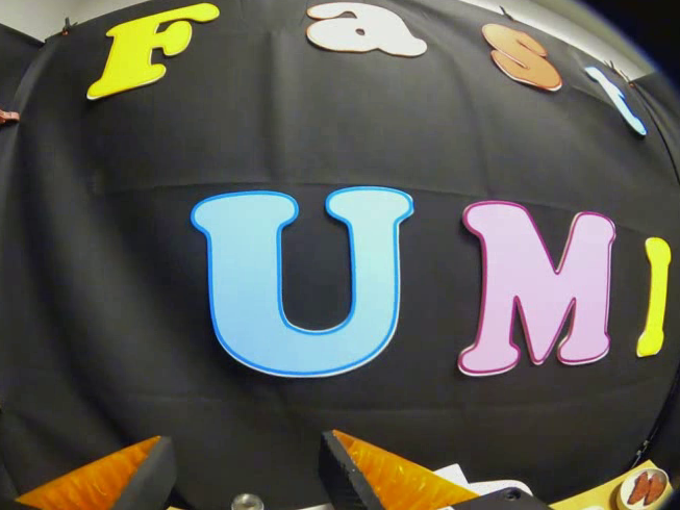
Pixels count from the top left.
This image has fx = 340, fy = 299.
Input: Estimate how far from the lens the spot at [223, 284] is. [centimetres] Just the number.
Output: 45.8
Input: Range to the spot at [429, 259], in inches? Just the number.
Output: 19.3
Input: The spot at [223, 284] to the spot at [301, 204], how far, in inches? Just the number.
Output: 7.0
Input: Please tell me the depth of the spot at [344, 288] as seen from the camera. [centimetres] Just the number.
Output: 47.7
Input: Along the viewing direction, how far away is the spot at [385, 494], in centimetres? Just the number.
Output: 8.4
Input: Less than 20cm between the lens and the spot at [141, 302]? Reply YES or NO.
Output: NO
